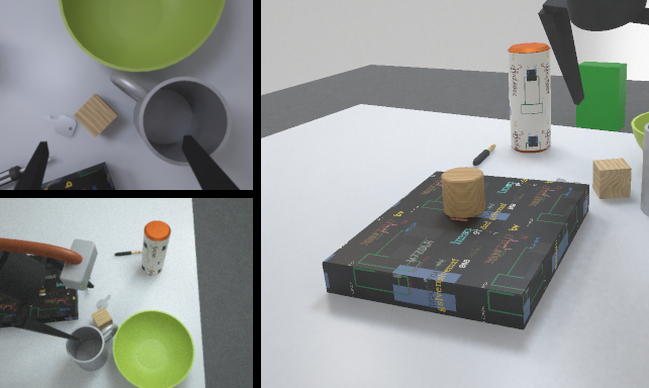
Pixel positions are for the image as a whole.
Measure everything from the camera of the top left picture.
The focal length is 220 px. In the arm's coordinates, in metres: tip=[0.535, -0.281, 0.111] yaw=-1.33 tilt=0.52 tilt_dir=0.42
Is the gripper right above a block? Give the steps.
Block: pixel (96, 115)
Where the gripper would land: (118, 130)
Error right in the picture ≈ -0.020 m
Error up in the picture ≈ 0.018 m
Picture right, in the arm's axes = (cos(yaw), sin(yaw)) = (cos(-1.33), sin(-1.33)) = (0.238, -0.971)
Picture up, in the arm's axes = (-sin(yaw), cos(yaw)) = (0.971, 0.238)
Move = error right × picture right + error up × picture up = -0.020 × (0.238, -0.971) + 0.018 × (0.971, 0.238) = (0.013, 0.024) m
Goal = tip + move = (0.535, -0.281) + (0.013, 0.024) = (0.548, -0.257) m
Length of the move = √(0.013² + 0.024²) = 0.027 m
Lined up (within 0.02 m)? 0.027 ≥ 0.02, so no
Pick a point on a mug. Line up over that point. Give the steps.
Mug: pixel (178, 115)
Where the gripper would land: (118, 130)
Error right in the picture ≈ 0.067 m
Error up in the picture ≈ 0.014 m
Picture right, in the arm's axes = (cos(yaw), sin(yaw)) = (cos(-1.33), sin(-1.33)) = (0.238, -0.971)
Picture up, in the arm's axes = (-sin(yaw), cos(yaw)) = (0.971, 0.238)
Move = error right × picture right + error up × picture up = 0.067 × (0.238, -0.971) + 0.014 × (0.971, 0.238) = (0.030, -0.062) m
Goal = tip + move = (0.535, -0.281) + (0.030, -0.062) = (0.565, -0.343) m
Length of the move = √(0.030² + (-0.062)²) = 0.069 m
Lined up before moving (within 0.02 m)? 0.069 ≥ 0.02, so no
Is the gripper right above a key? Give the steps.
Key: pixel (62, 124)
Where the gripper would land: (118, 130)
Error right in the picture ≈ -0.064 m
Error up in the picture ≈ 0.008 m
Picture right, in the arm's axes = (cos(yaw), sin(yaw)) = (cos(-1.33), sin(-1.33)) = (0.238, -0.971)
Picture up, in the arm's axes = (-sin(yaw), cos(yaw)) = (0.971, 0.238)
Move = error right × picture right + error up × picture up = -0.064 × (0.238, -0.971) + 0.008 × (0.971, 0.238) = (-0.007, 0.064) m
Goal = tip + move = (0.535, -0.281) + (-0.007, 0.064) = (0.528, -0.217) m
Length of the move = √((-0.007)² + 0.064²) = 0.064 m
Lined up (within 0.02 m)? 0.064 ≥ 0.02, so no
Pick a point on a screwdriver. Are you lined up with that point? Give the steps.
Screwdriver: pixel (3, 178)
Where the gripper would land: (118, 130)
Error right in the picture ≈ -0.130 m
Error up in the picture ≈ -0.048 m
Picture right, in the arm's axes = (cos(yaw), sin(yaw)) = (cos(-1.33), sin(-1.33)) = (0.238, -0.971)
Picture up, in the arm's axes = (-sin(yaw), cos(yaw)) = (0.971, 0.238)
Move = error right × picture right + error up × picture up = -0.130 × (0.238, -0.971) + (-0.048) × (0.971, 0.238) = (-0.078, 0.115) m
Goal = tip + move = (0.535, -0.281) + (-0.078, 0.115) = (0.457, -0.166) m
Length of the move = √((-0.078)² + 0.115²) = 0.139 m
Lined up (within 0.02 m)? 0.139 ≥ 0.02, so no
